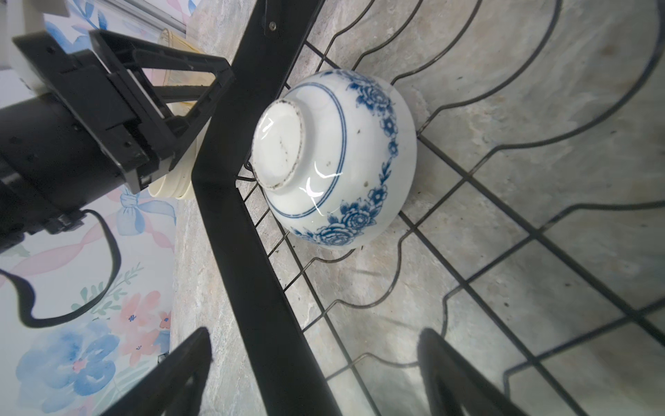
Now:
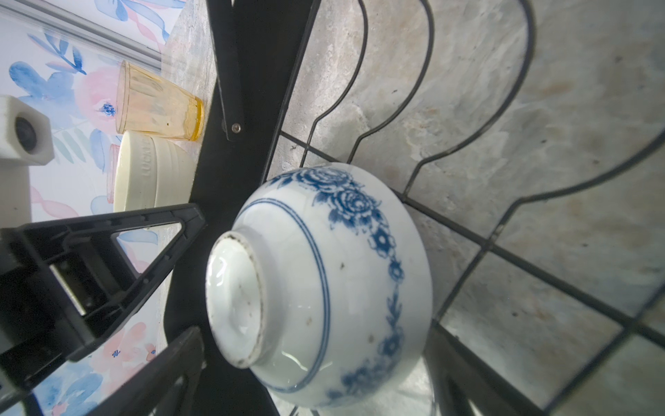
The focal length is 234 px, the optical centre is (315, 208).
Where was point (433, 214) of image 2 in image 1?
[491, 194]
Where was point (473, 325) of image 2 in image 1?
[524, 292]
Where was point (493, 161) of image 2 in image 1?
[559, 147]
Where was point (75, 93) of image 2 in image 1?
hidden
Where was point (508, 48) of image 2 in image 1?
[586, 43]
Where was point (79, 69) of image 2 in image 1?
hidden
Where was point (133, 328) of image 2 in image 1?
[147, 296]
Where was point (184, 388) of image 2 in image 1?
on the gripper
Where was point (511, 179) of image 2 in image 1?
[576, 165]
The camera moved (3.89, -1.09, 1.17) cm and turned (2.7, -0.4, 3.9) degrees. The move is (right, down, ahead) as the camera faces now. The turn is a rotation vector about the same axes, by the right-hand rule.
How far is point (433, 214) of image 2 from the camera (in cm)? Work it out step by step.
Match in image 1: (491, 194)
Lens distortion: small
With the camera's turn undone = (491, 194) rotated by (-2.7, 0.4, -3.9) degrees = (492, 193)
Disparity in x = 492 - 433 = 59 px
Pixels from centre = 492 - 315 = 177 px
Depth = (focal length · move right - pixels from centre · move ahead) / disparity = (234 · 3.89 - 177 · 1.17) / 59 = (910.26 - 207.09) / 59 = 703.17 / 59 = 11.9 cm
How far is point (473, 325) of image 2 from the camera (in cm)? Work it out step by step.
Match in image 1: (524, 292)
Lens distortion: small, but non-square pixels can throw off triangulation
Estimated depth ≈ 10.4 cm
